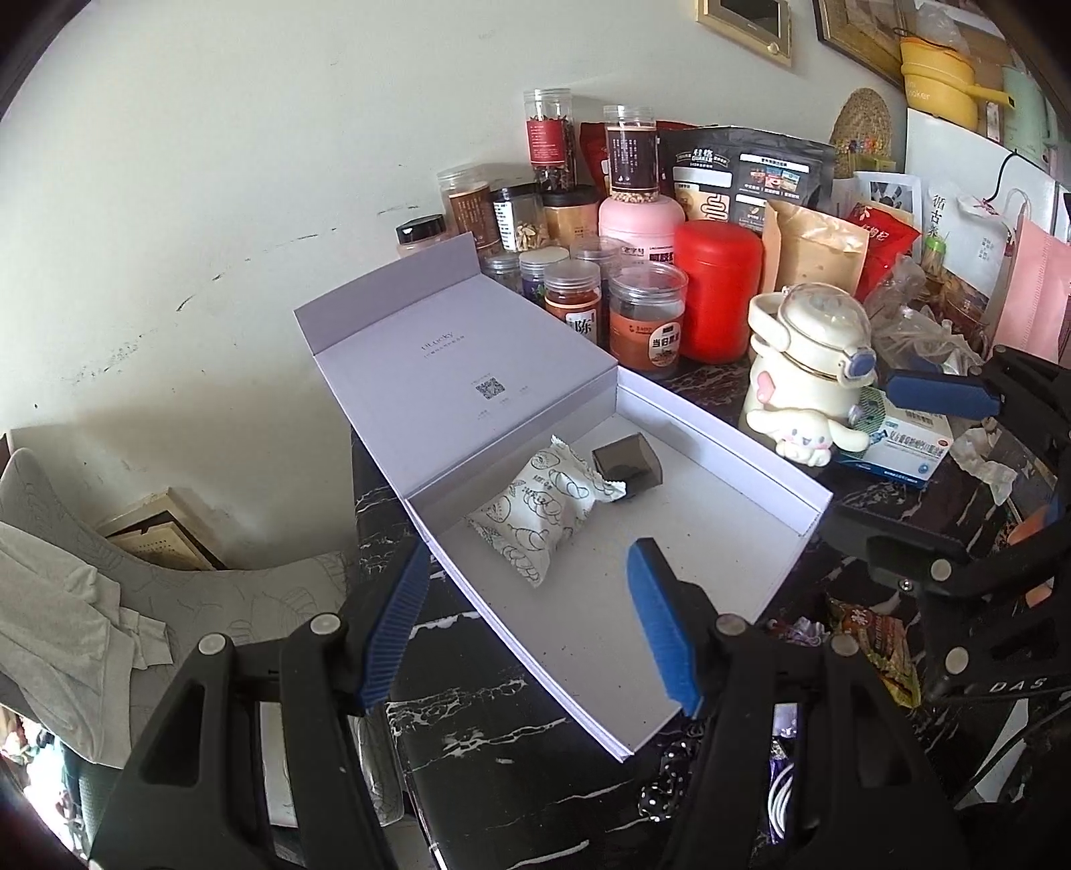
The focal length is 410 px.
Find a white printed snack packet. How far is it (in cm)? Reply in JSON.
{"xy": [545, 510], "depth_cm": 27.8}
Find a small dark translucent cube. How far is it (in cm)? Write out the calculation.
Position in the image: (628, 460)
Edges: (616, 441), (640, 493)
Apparent size = sqrt((640 - 616)^2 + (493 - 441)^2) = 57 px
True size: about 4.6 cm
Distance = focal length * true size / apparent size = 410 * 4.6 / 57 = 33.1 cm
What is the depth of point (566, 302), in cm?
40.9
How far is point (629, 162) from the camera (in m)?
0.381
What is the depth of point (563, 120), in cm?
39.7
